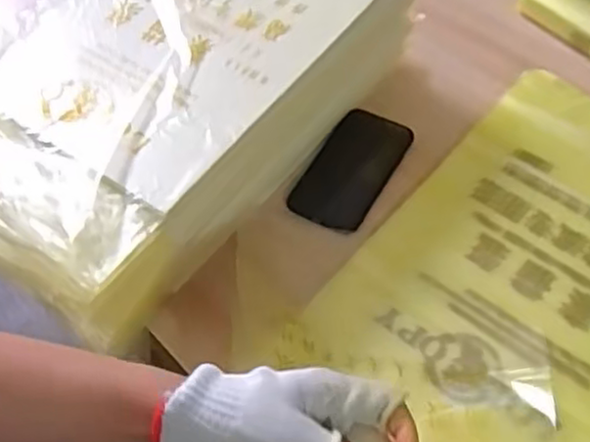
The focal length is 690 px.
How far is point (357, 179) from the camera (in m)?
0.718
